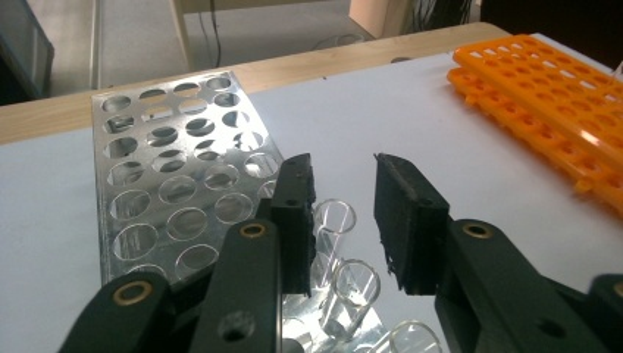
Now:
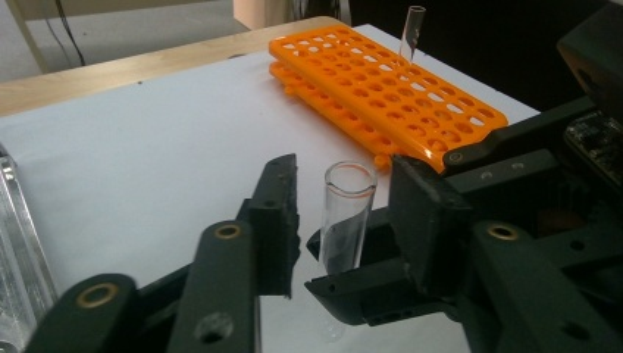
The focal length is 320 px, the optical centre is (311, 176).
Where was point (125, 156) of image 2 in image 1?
[324, 146]
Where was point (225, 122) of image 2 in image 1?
[407, 125]
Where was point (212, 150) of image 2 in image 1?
[399, 151]
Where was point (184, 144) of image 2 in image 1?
[373, 142]
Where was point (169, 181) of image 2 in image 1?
[366, 175]
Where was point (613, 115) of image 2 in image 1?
moved
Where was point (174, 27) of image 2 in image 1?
[293, 23]
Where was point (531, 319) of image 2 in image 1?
on the gripper
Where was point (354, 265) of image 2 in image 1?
moved
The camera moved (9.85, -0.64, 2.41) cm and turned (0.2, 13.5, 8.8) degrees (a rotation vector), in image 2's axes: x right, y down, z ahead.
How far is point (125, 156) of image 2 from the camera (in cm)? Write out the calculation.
In image 1: (324, 146)
Lens distortion: small
With the camera's turn undone = (324, 146) rotated by (-0.2, -13.5, -8.8) degrees = (243, 151)
Disparity in x = 243 − 125 = 118 px
Pixels from centre = 243 − 311 = -68 px
Depth = (focal length × move right − pixels from centre × move ahead) / disparity = (320 × 9.85 − (-68) × 2.41) / 118 = (3152 − (-163.88)) / 118 = 3315.88 / 118 = 28.1 cm
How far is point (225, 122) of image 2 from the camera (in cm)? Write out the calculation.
In image 1: (407, 125)
Lens distortion: small
With the camera's turn undone = (407, 125) rotated by (-0.2, -13.5, -8.8) degrees = (321, 120)
Disparity in x = 321 − 225 = 96 px
Pixels from centre = 321 − 311 = 10 px
Depth = (focal length × move right − pixels from centre × move ahead) / disparity = (320 × 9.85 − 10 × 2.41) / 96 = (3152 − 24.1) / 96 = 3127.9 / 96 = 32.6 cm
